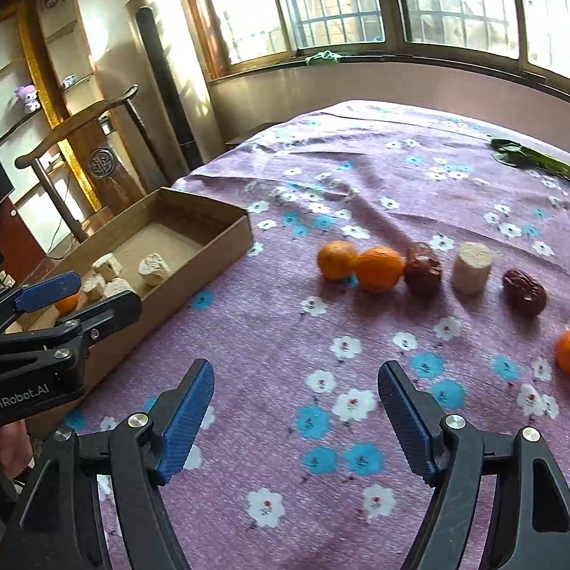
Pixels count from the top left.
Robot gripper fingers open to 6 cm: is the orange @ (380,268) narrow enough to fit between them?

Yes

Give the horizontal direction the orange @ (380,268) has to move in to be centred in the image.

Left

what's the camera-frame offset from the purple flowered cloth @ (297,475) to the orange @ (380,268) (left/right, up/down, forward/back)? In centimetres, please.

Right 5.8 cm; up 12.0 cm; forward 5.8 cm

